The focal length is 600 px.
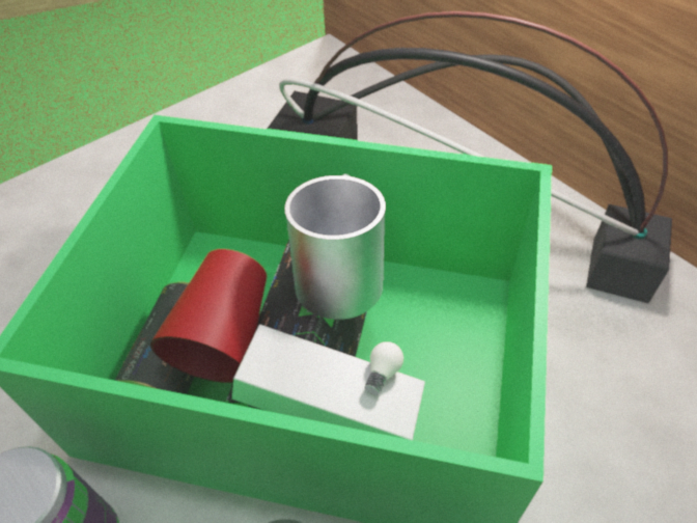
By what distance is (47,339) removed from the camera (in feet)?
1.637

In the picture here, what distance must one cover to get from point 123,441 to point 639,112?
23.81 inches

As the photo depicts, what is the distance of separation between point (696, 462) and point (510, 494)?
25.8 cm

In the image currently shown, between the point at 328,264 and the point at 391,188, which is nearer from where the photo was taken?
the point at 328,264

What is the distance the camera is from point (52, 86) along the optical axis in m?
2.049

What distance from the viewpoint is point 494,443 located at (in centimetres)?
56.4

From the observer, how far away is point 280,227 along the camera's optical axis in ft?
2.312

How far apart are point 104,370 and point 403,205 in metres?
0.340

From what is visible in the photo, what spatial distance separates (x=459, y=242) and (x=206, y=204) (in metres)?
0.293

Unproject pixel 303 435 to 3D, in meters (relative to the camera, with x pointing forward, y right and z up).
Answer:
(0.405, -0.030, -0.116)

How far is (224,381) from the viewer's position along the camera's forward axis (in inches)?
21.45

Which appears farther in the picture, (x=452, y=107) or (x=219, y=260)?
(x=452, y=107)

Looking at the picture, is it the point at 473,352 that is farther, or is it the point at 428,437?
the point at 473,352

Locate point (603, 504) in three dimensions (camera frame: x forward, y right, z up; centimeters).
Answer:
(52.9, 22.5, -21.4)

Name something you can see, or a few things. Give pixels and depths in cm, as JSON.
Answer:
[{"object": "block", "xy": [324, 386], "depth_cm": 46.9}, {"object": "bulb", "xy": [383, 366], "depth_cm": 46.7}, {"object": "mug", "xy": [336, 262], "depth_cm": 48.3}, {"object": "cup", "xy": [214, 318], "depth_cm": 49.8}]

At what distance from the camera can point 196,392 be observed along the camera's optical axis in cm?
60.8

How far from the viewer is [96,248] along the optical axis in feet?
1.797

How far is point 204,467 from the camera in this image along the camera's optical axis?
0.507 m
